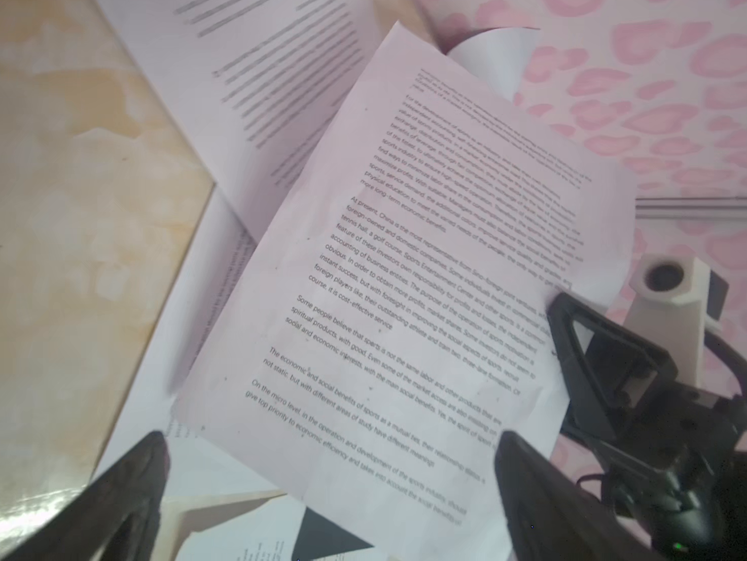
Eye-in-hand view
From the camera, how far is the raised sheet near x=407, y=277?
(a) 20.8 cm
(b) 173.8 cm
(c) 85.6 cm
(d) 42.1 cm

(a) 20.8 cm

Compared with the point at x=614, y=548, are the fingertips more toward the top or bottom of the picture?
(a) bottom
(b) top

(b) top

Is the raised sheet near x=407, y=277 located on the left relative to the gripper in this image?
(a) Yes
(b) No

(b) No

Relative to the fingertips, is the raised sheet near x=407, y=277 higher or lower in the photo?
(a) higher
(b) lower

(a) higher

